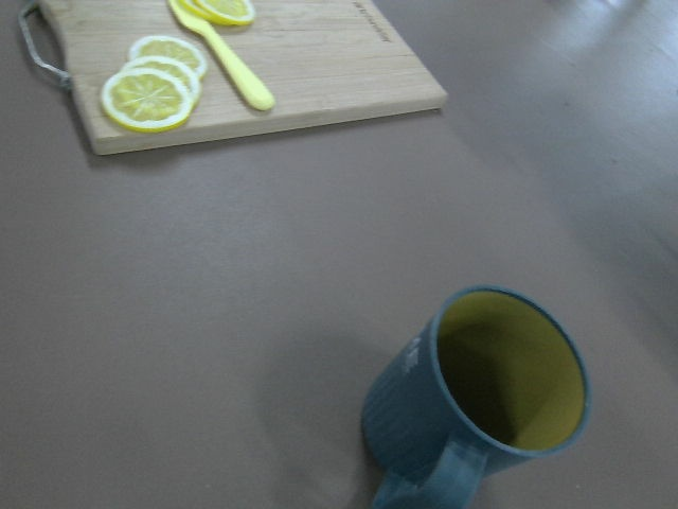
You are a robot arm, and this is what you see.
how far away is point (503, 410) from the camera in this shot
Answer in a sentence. The depth is 0.273 m.
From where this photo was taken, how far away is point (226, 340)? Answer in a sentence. I'd say 0.288 m.
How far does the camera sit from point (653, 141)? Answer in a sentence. It's about 0.618 m away.
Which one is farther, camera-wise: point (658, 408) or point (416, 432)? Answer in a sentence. That would be point (658, 408).
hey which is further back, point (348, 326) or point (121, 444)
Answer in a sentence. Point (348, 326) is the farther one.
